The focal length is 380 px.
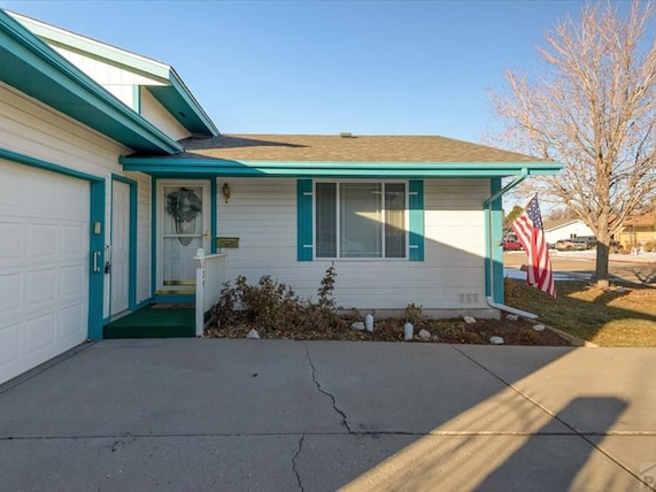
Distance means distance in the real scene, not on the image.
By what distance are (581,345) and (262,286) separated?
16.3ft

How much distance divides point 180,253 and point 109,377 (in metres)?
3.31

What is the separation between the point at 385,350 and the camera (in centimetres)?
521

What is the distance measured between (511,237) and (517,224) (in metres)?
38.1

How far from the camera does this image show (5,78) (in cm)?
348

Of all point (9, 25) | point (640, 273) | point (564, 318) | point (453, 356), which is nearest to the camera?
point (9, 25)

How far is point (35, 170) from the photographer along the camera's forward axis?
416cm

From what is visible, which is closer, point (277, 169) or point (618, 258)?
point (277, 169)

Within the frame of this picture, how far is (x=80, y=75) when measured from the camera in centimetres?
374

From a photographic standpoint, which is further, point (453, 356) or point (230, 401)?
point (453, 356)

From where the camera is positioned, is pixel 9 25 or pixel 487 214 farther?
pixel 487 214

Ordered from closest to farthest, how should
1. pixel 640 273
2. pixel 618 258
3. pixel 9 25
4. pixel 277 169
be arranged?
pixel 9 25 → pixel 277 169 → pixel 640 273 → pixel 618 258

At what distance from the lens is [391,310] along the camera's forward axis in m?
6.92

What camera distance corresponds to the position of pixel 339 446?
277 centimetres

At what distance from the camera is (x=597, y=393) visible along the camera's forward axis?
3889 millimetres

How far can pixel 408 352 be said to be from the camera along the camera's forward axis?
5.14 metres

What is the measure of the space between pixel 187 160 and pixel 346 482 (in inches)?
203

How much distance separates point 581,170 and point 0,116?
44.1 feet

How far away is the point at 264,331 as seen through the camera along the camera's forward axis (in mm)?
5789

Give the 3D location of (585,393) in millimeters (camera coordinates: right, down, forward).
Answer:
(2598, 1494, 3879)

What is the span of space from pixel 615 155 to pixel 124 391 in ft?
43.4

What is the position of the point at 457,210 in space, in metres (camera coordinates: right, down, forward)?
(2.40, -0.65, 7.04)

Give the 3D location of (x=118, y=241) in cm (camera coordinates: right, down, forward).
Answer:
(-331, -6, 584)
